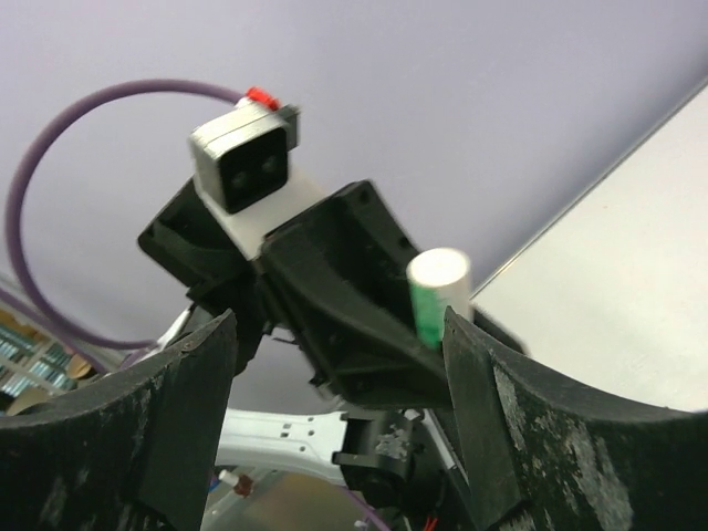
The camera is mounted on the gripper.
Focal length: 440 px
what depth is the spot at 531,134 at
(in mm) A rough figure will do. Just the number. 675
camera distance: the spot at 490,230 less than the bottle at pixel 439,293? Nope
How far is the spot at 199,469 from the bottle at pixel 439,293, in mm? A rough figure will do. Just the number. 101
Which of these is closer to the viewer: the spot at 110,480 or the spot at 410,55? spot at 110,480
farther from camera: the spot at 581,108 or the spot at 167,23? spot at 581,108
